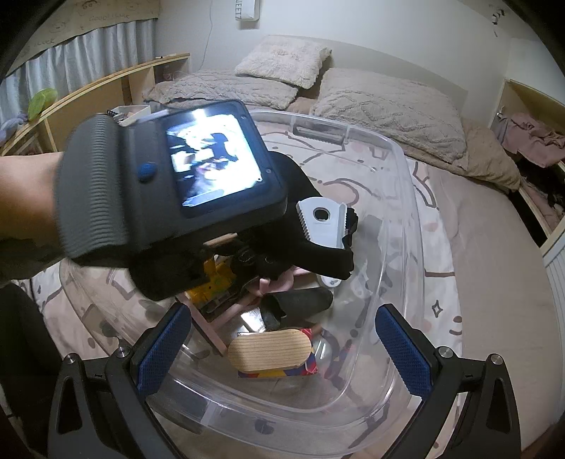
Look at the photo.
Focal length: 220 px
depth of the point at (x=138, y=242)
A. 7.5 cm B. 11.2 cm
A.
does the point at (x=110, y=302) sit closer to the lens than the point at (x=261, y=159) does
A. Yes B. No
B.
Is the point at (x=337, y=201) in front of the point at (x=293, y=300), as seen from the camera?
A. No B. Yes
A.
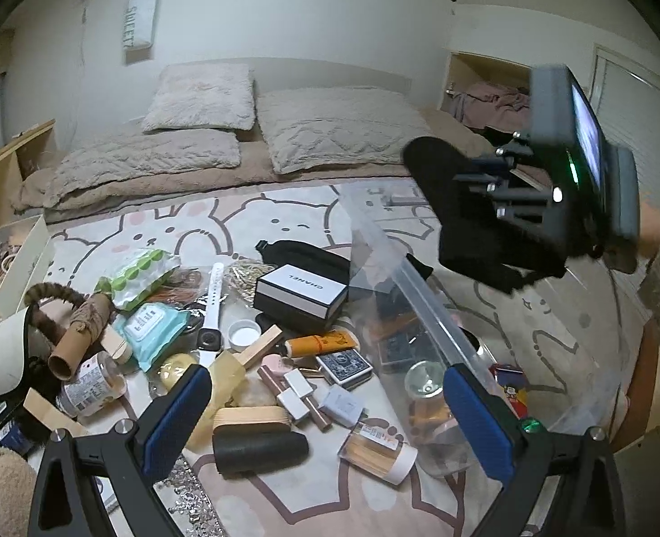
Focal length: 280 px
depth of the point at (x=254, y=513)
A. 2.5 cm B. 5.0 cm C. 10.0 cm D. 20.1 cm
D.
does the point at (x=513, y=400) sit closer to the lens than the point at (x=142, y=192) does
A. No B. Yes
B.
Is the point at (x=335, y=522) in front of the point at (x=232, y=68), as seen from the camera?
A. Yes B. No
A.
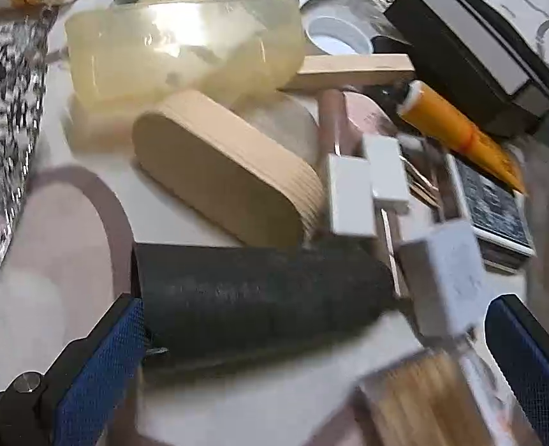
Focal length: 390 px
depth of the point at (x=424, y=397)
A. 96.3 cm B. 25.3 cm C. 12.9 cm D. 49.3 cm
C.
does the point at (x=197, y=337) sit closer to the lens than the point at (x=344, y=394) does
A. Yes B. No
A.
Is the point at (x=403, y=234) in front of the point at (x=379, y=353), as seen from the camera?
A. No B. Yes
A.
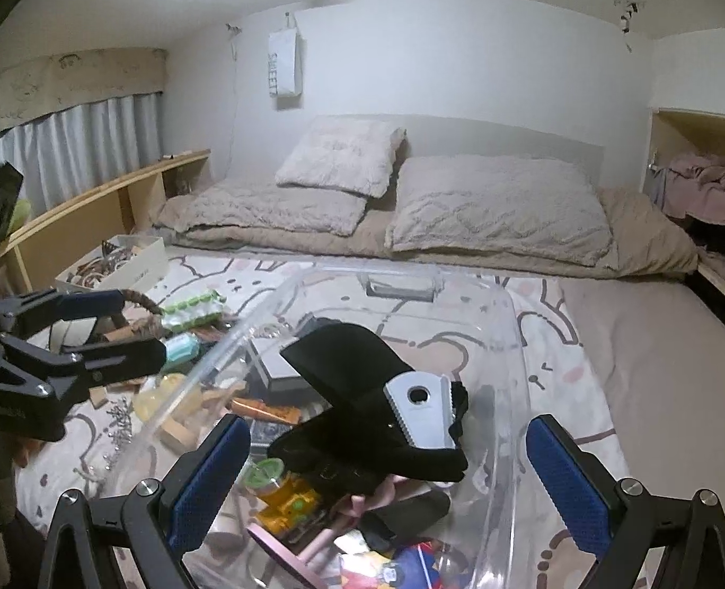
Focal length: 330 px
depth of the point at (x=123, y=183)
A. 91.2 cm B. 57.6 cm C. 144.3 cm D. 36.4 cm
A.
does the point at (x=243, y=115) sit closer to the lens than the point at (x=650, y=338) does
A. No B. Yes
A.
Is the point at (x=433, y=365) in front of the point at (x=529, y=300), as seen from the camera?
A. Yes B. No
A.
